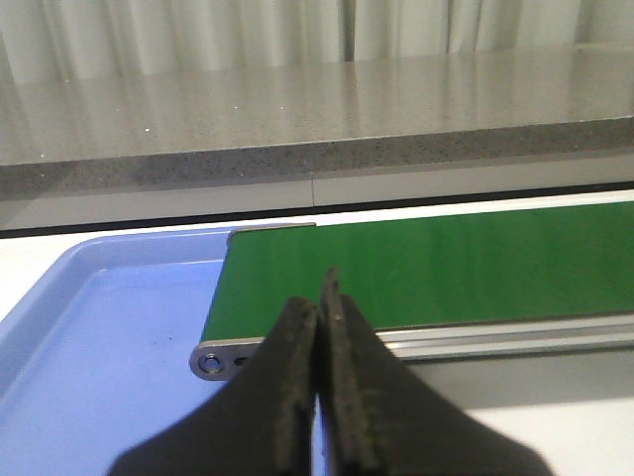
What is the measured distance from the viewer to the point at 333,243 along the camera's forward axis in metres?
0.404

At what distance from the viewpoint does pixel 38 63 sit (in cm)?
111.2

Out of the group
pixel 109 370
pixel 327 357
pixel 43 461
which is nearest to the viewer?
pixel 327 357

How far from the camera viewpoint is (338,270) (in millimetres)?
365

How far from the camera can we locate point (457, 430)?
6.6 cm

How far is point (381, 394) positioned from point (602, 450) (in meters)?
0.290

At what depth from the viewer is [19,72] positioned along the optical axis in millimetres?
1107

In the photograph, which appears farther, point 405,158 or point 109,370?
point 405,158

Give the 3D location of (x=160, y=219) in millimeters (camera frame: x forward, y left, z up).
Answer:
(623, 201, -5)

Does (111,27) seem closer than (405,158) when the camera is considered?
No

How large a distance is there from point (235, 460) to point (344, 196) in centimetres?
56.0

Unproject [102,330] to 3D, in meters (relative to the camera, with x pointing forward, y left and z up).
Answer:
(0.425, 0.187, -0.099)

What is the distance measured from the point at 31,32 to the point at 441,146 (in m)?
0.958

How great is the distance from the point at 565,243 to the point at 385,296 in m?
0.152

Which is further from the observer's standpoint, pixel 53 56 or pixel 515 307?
pixel 53 56

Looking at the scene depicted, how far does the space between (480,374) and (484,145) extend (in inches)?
12.86

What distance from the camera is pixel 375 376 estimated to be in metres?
0.079

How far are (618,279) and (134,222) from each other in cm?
52.7

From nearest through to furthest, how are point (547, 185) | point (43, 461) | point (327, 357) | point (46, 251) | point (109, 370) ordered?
point (327, 357) → point (43, 461) → point (109, 370) → point (46, 251) → point (547, 185)

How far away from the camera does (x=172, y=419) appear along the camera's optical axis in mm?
330

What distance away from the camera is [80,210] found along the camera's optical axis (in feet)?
2.001

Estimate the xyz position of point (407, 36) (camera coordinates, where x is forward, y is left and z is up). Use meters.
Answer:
(1.145, -0.210, 0.421)

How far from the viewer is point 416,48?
3.781 feet
